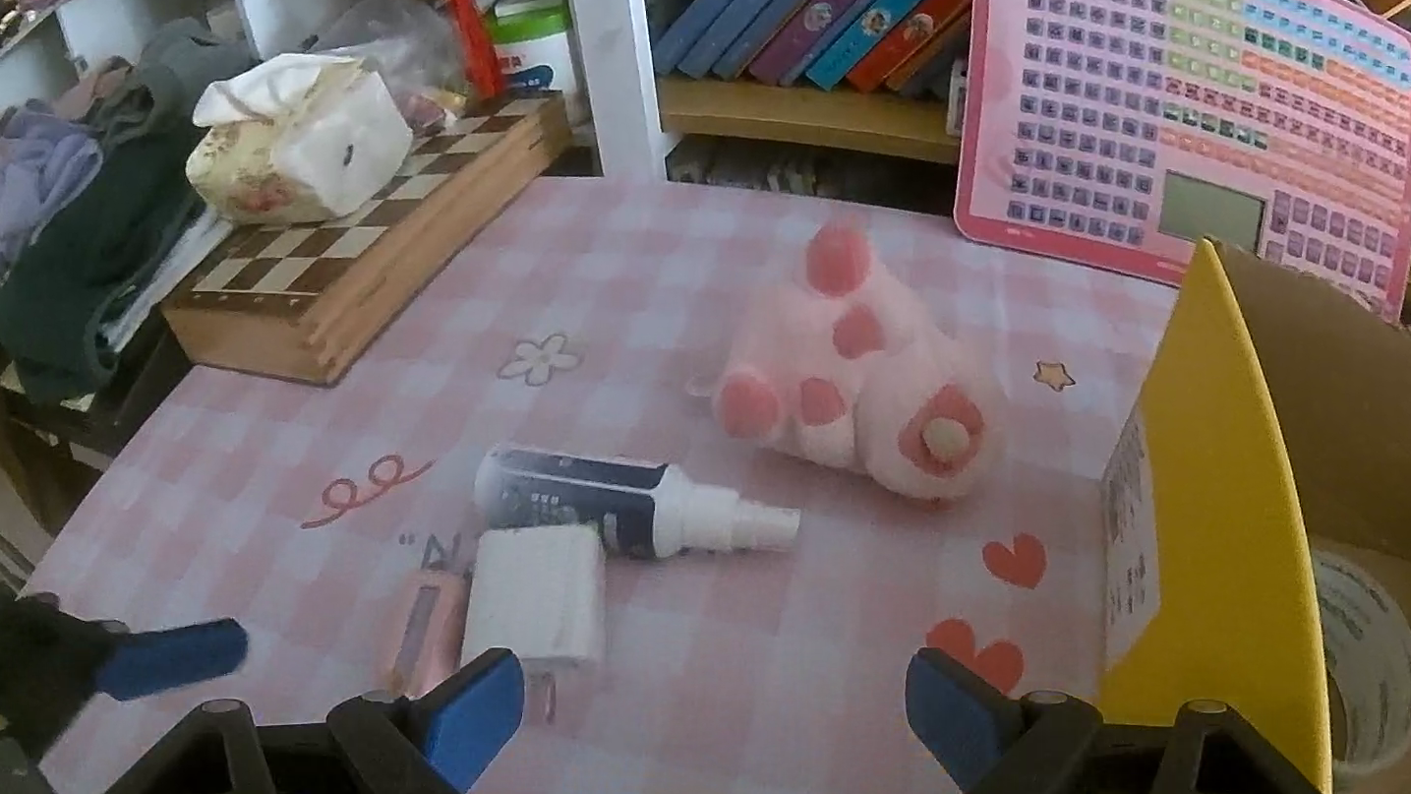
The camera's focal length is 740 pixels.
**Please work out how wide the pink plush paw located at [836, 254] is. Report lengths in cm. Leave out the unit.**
2.2

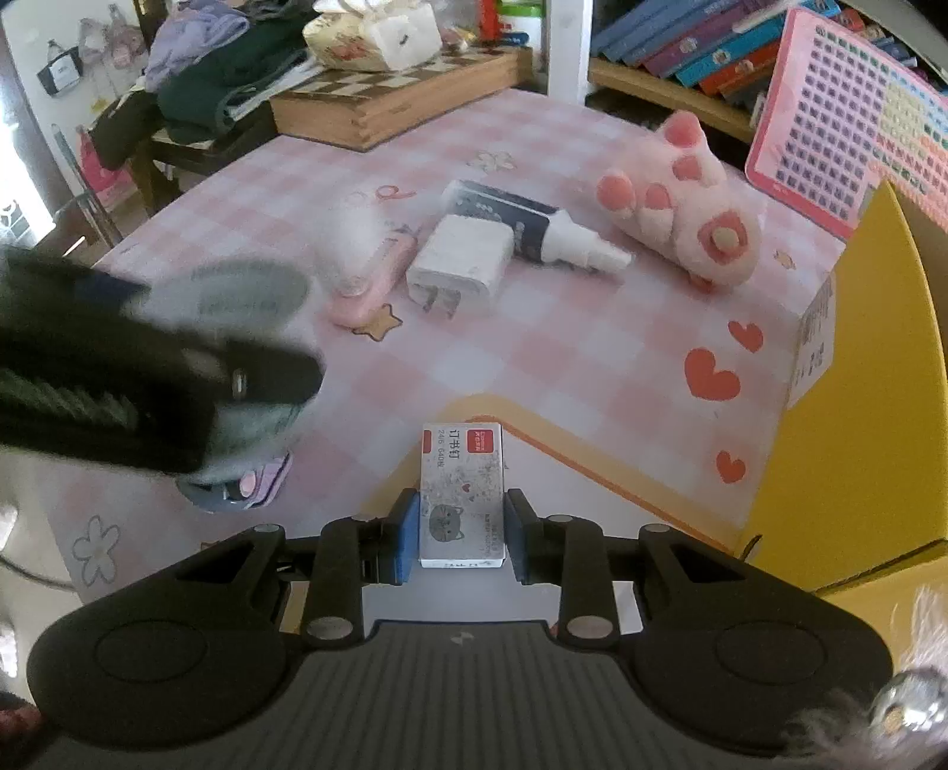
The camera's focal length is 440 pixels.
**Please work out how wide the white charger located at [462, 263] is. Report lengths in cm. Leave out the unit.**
4.5

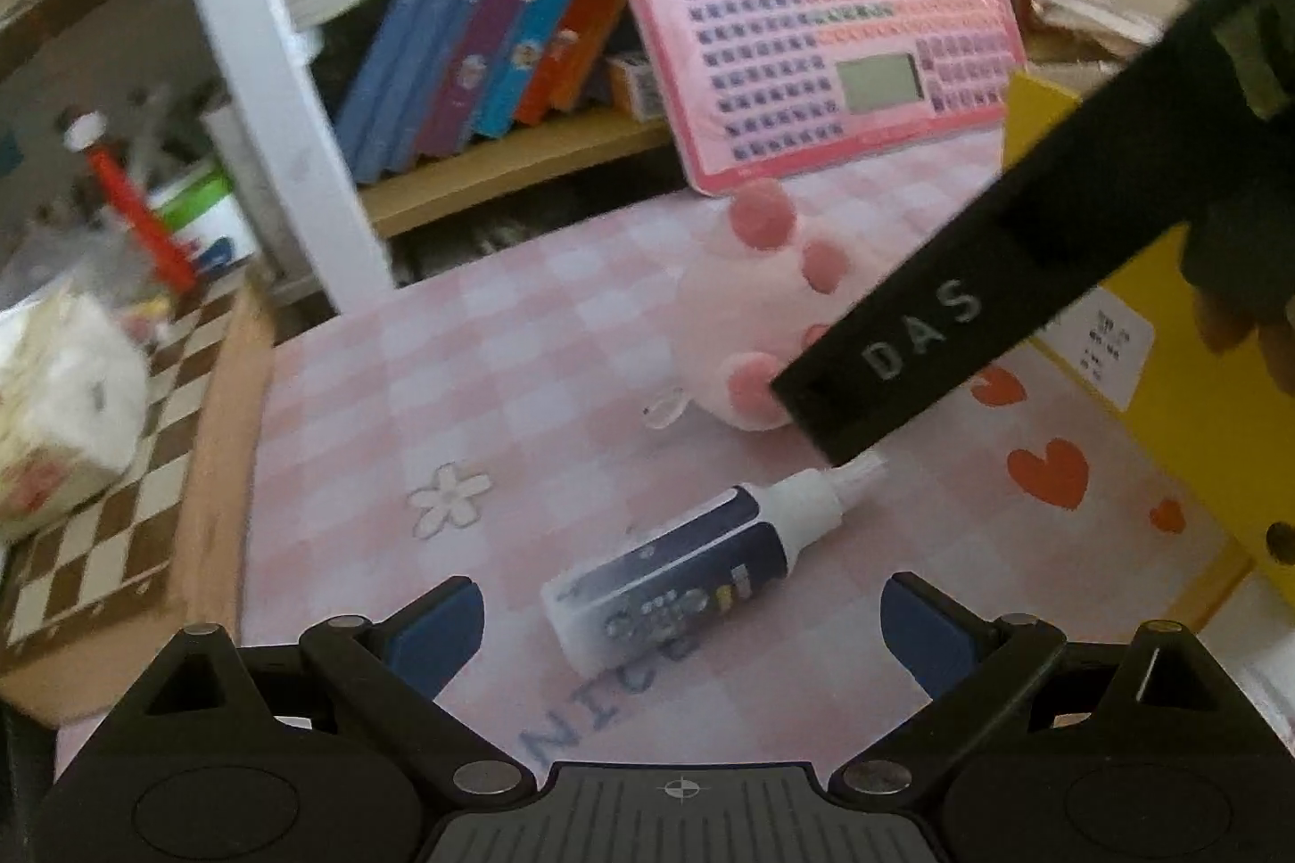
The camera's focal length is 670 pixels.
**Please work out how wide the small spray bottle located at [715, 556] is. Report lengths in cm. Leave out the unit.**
3.1

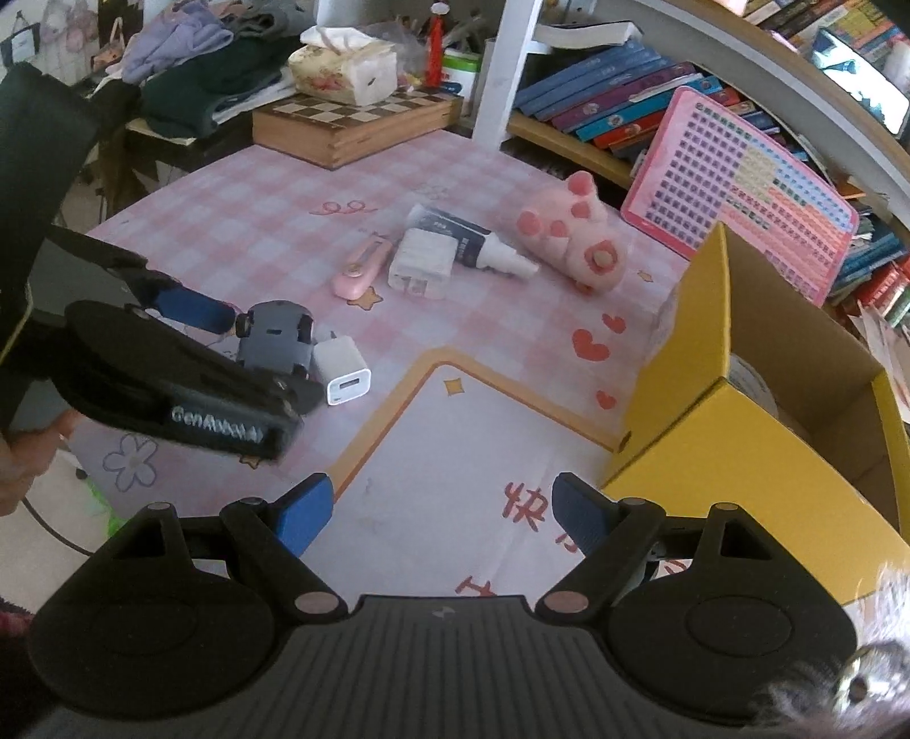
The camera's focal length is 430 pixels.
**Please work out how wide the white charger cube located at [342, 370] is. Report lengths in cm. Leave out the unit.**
2.7

